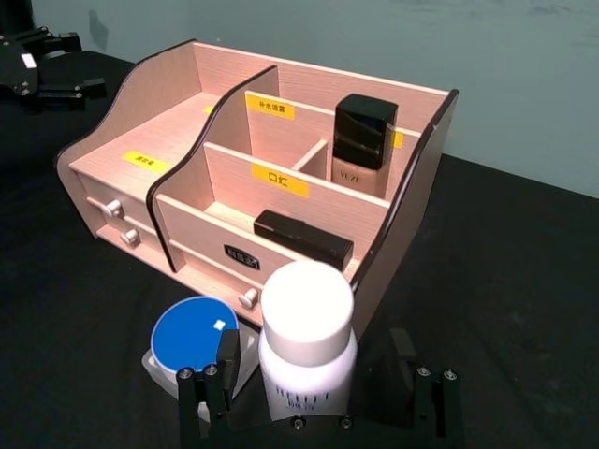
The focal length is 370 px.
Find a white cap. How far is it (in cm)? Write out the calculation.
Position in the image: (306, 301)
Opposite edges: (307, 260), (307, 366)
Size in pixels = 366 - 260 = 106 px
True size ≈ 4.1 cm
Distance = focal length × true size / size in pixels = 370 × 4.1 / 106 = 14.3 cm
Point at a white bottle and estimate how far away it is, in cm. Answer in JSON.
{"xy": [306, 348], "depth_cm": 13.4}
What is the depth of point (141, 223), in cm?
31.4
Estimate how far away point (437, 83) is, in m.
0.436
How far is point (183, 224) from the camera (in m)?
0.274
